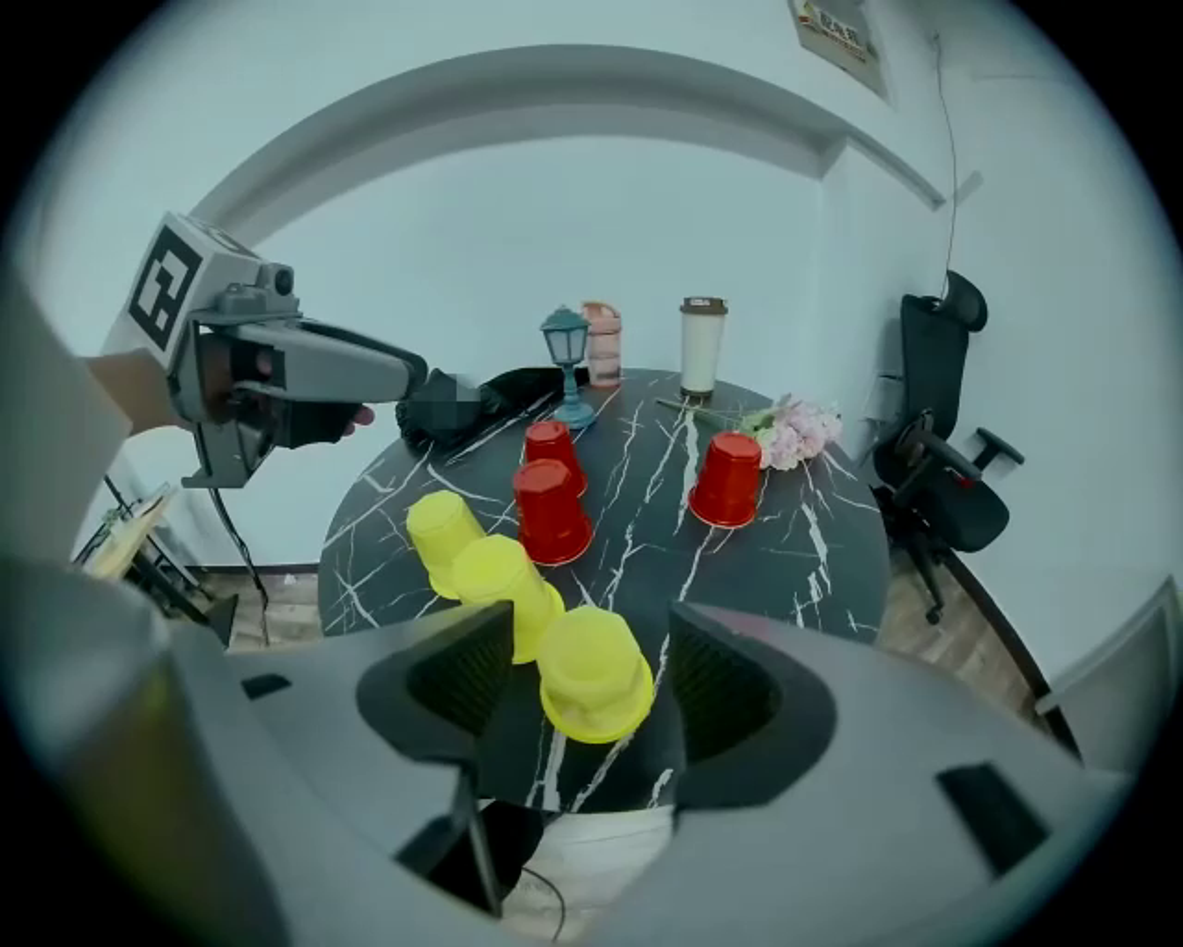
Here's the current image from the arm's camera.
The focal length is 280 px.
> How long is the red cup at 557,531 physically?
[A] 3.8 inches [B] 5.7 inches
A
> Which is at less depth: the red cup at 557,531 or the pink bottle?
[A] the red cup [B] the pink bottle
A
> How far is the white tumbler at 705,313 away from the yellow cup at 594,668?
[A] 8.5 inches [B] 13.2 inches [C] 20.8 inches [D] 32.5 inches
C
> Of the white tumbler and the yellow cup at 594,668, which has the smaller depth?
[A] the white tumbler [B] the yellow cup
B
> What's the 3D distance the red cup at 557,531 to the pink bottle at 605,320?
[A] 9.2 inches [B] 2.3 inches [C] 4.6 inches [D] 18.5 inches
D
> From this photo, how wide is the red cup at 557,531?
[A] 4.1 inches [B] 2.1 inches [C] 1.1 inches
B
